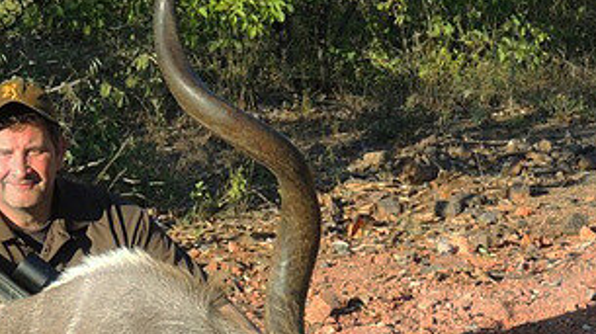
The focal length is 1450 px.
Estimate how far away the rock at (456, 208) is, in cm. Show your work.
Opposite edges: (433, 212), (473, 199)
Real span: about 22.8 cm
Span in pixels = sqrt((473 - 433)^2 + (212 - 199)^2) = 42 px
Depth = focal length * real span / span in pixels = 1450 * 22.8 / 42 = 787.1 cm
